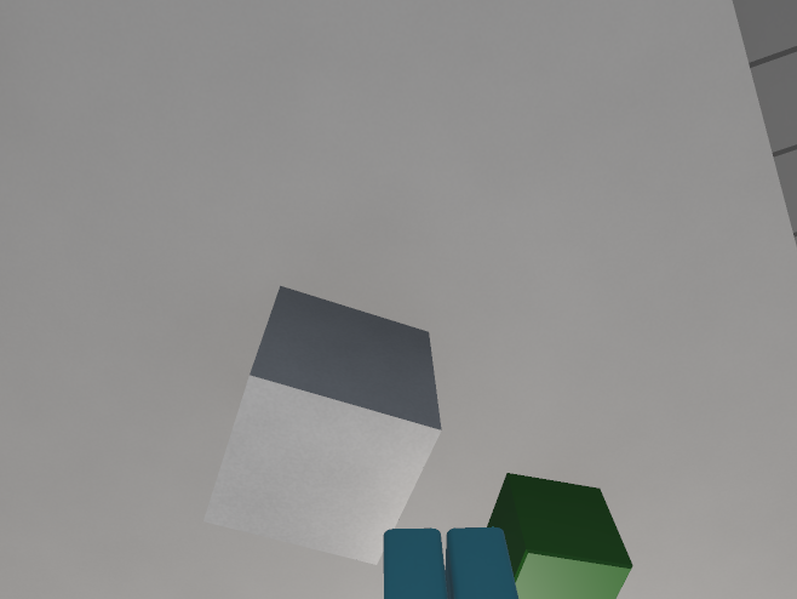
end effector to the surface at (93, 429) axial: 2 inches.
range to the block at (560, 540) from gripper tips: 2 inches.
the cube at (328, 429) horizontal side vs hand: Left.
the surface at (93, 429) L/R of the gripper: Left.
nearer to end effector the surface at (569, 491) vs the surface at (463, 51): The surface at (569, 491).
